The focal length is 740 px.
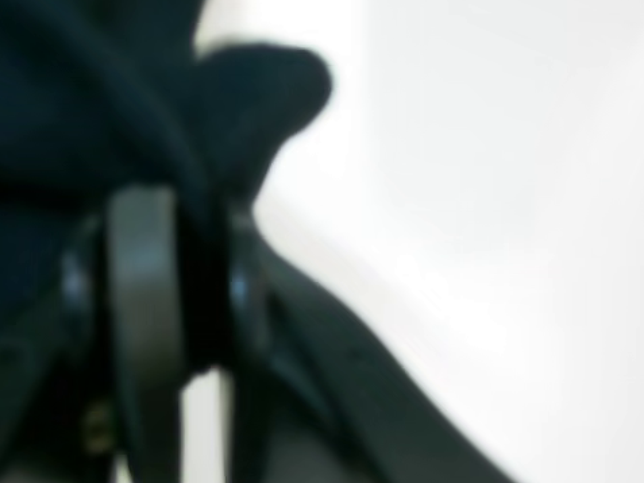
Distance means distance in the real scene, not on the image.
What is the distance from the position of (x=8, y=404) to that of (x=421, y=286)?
205mm

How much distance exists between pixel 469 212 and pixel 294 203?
6.5cm

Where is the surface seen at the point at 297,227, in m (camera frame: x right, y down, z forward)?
(-0.009, -0.004, 0.249)

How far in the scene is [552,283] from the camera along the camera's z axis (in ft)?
0.934

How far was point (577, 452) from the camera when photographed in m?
0.284

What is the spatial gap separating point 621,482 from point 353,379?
0.818ft

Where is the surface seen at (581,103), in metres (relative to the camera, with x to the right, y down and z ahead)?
(0.092, -0.050, 0.295)

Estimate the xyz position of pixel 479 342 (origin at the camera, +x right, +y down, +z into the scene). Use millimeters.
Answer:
(54, 36, 272)

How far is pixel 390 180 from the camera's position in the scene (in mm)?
263

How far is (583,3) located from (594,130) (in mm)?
47

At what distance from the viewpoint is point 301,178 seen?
9.89 inches

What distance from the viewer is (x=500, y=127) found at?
0.923 ft

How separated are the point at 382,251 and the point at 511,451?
8.6 centimetres

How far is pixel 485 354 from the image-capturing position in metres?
0.272

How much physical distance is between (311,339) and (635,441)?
0.248 meters

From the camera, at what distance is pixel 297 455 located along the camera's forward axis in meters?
0.083

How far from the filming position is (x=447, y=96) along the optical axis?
27.4 cm

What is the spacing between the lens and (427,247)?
267 mm
